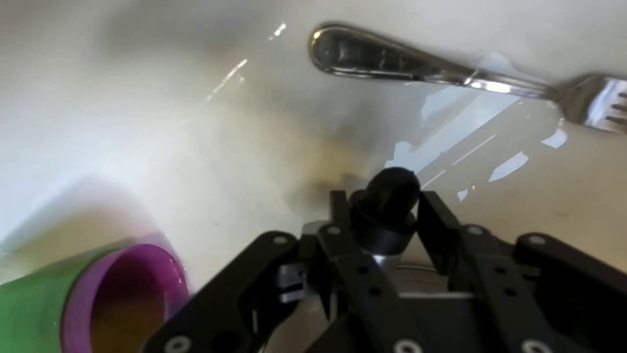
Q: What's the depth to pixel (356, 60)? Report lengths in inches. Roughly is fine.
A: It's 7 inches away.
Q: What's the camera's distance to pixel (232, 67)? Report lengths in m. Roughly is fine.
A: Close to 0.18 metres.
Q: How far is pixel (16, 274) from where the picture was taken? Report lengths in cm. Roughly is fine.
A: 24 centimetres from the camera.
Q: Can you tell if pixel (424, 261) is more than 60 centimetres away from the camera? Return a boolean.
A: false
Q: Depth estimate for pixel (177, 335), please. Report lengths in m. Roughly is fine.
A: Roughly 0.08 metres.
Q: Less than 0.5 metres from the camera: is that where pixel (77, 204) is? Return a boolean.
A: true
